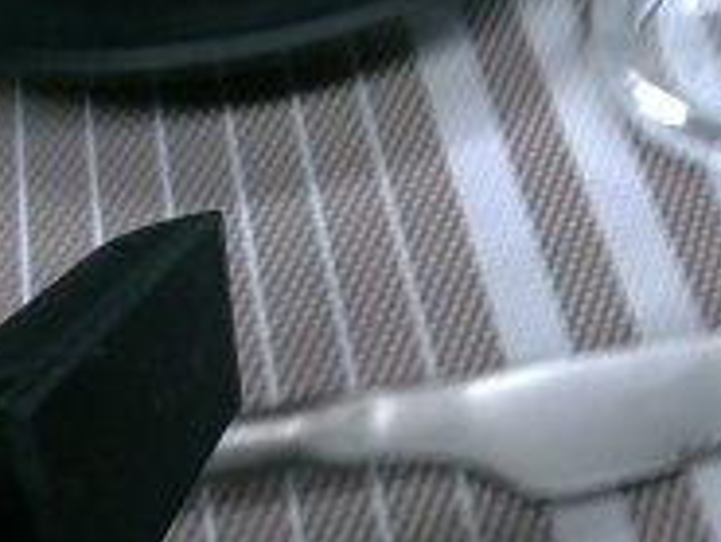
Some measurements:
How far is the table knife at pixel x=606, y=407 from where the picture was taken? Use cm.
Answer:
The range from the camera to the table knife at pixel x=606, y=407 is 12.8 centimeters.
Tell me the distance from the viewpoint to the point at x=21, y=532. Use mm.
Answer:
The range from the camera to the point at x=21, y=532 is 71 millimeters.
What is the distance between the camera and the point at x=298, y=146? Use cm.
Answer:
The camera is separated from the point at x=298, y=146 by 16.1 centimeters.
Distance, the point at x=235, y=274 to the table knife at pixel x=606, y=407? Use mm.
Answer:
The table knife at pixel x=606, y=407 lies at a distance from the point at x=235, y=274 of about 67 millimeters.
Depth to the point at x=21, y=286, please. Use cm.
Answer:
The point at x=21, y=286 is at a depth of 15.7 centimeters.
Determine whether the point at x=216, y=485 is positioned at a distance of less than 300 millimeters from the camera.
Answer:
Yes.
